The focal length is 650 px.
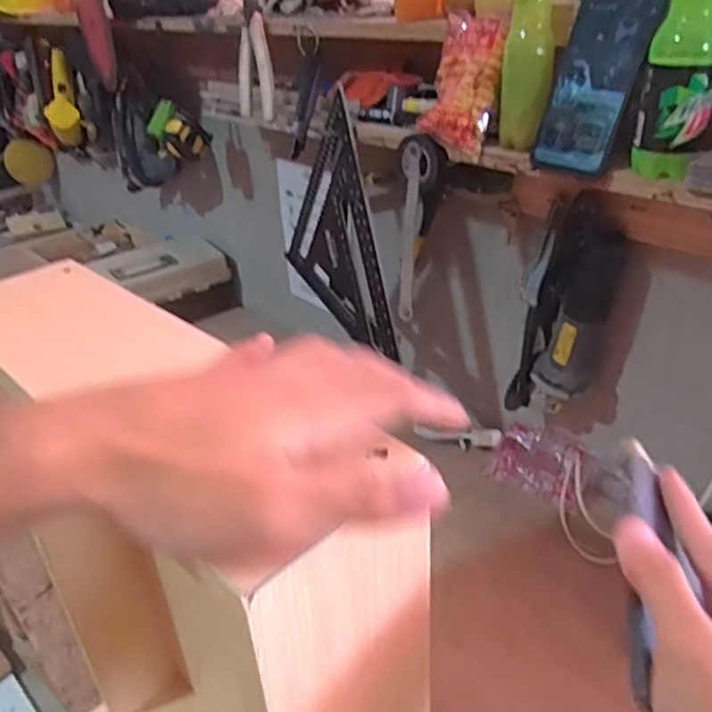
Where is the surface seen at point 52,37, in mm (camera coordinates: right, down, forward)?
(-800, -840, 1720)

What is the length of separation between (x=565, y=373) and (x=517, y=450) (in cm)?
19.6

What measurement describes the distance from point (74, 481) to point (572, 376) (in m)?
0.757

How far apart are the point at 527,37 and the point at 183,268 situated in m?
1.049

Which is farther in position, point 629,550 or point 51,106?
point 51,106

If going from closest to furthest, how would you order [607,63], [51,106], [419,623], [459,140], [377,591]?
[377,591], [419,623], [607,63], [459,140], [51,106]

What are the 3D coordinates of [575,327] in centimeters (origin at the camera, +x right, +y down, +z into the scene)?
(28.3, -3.7, 84.3)

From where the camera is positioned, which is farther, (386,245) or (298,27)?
(386,245)

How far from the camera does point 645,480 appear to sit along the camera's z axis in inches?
13.82

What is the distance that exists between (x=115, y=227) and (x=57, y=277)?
1.656 metres

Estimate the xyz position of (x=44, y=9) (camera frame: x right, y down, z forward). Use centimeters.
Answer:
(-81.8, -90.9, 171.4)

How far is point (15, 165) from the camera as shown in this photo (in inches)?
91.25

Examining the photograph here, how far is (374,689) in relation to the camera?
31.3cm

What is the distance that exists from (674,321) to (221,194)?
1056 millimetres

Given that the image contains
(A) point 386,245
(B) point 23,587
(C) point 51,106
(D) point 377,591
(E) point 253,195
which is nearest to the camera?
(D) point 377,591

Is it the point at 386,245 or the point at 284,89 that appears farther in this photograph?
the point at 386,245

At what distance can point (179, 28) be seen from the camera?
1180 mm

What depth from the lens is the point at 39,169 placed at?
7.595 ft

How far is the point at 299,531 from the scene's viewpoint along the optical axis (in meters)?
0.221

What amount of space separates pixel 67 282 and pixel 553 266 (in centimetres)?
59.0

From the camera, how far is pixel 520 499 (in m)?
0.980

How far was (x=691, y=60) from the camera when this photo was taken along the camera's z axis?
0.544 metres

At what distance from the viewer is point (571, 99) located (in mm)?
625
